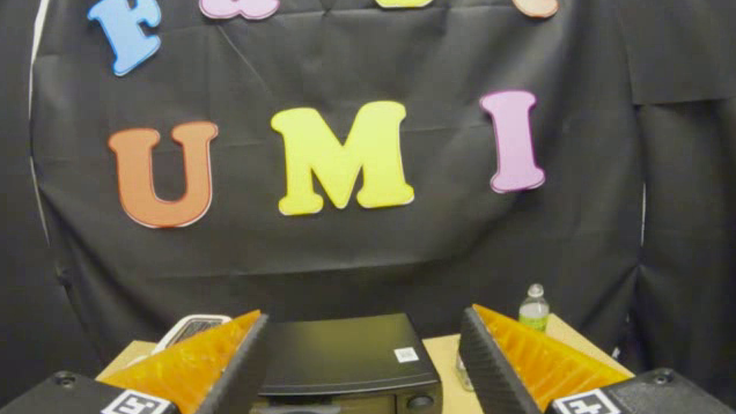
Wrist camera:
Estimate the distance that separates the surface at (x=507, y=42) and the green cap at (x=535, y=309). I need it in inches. About 29.2 inches
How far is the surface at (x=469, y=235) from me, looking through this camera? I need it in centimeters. About 89.4 centimeters
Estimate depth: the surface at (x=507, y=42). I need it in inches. About 32.7 inches
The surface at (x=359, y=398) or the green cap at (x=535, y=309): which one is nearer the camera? The surface at (x=359, y=398)
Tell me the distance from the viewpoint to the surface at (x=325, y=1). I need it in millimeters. About 786 millimeters
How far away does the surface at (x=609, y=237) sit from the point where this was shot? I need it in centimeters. About 90.3 centimeters
